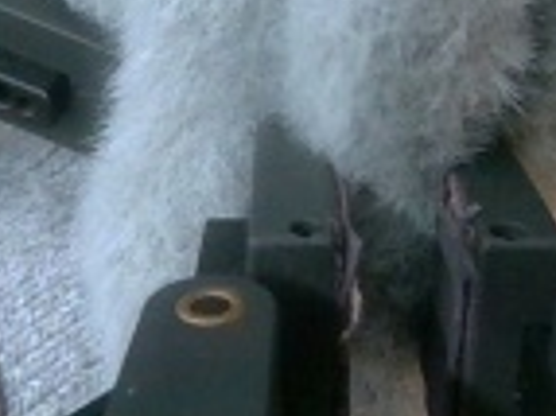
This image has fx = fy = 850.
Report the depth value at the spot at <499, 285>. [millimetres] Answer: 78
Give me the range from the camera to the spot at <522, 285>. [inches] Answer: 3.0
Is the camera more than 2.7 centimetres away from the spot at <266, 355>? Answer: yes
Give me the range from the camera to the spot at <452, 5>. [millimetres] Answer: 85
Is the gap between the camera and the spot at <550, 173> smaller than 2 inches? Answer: no
